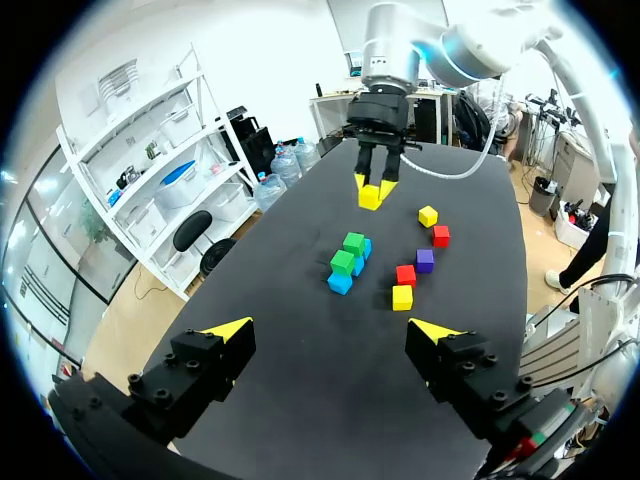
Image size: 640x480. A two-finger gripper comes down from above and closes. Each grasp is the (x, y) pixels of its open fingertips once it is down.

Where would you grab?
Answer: [[386, 301], [417, 300]]

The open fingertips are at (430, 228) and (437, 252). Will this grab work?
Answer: Yes

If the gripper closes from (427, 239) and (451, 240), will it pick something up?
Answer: Yes

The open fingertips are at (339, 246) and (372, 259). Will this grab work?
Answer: Yes

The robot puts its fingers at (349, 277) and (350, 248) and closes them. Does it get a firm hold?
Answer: No

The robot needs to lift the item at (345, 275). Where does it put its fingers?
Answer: [[327, 268], [366, 262]]

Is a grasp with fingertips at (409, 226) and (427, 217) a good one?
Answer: No

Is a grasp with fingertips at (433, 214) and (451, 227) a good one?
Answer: No

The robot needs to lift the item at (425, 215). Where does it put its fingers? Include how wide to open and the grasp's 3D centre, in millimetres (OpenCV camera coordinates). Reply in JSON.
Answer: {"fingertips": [[415, 226], [439, 214]], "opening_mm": 72, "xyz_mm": [215, -53, 424]}

